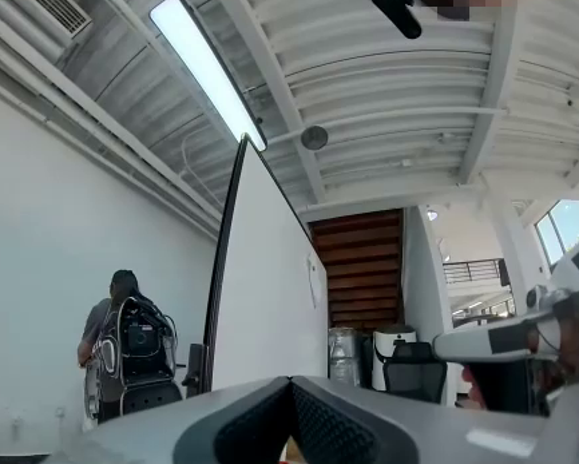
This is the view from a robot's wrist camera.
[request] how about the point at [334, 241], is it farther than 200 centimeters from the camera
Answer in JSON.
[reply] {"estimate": true}
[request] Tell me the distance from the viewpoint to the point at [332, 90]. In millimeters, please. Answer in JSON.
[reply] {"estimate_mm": 1508}
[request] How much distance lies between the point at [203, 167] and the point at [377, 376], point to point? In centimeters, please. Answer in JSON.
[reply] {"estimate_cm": 322.7}
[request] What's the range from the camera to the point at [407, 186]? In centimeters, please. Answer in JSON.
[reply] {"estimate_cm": 211.4}
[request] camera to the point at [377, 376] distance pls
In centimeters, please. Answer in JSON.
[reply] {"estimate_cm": 194.6}
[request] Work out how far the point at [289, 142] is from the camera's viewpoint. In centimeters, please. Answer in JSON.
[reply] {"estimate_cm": 193.9}
